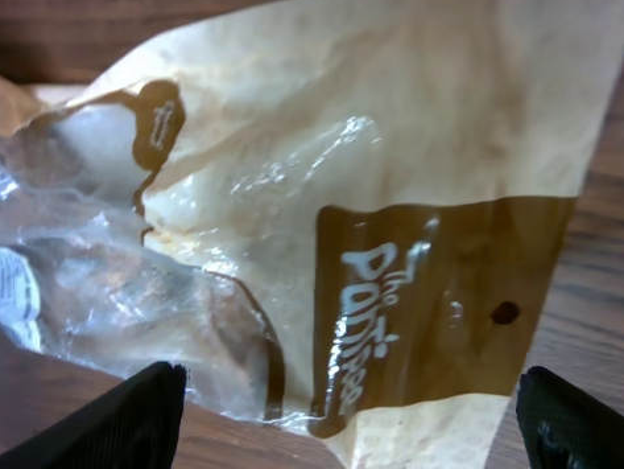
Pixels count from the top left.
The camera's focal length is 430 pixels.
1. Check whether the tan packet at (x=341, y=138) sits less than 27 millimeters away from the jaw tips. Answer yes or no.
No
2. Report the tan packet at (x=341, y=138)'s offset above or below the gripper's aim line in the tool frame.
46 millimeters up
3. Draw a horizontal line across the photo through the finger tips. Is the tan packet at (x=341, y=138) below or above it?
Above
